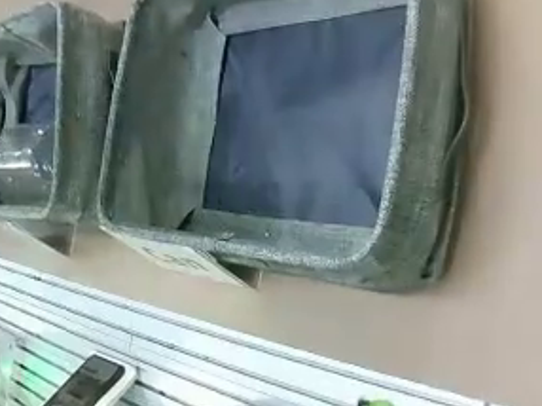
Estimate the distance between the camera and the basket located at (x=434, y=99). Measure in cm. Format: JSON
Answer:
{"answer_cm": 40.0}
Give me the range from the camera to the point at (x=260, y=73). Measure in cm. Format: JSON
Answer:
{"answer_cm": 57.1}
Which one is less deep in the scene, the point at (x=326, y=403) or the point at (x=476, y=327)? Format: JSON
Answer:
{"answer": "point at (x=476, y=327)"}
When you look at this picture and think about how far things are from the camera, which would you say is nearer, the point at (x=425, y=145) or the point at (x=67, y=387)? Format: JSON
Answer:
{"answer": "point at (x=425, y=145)"}
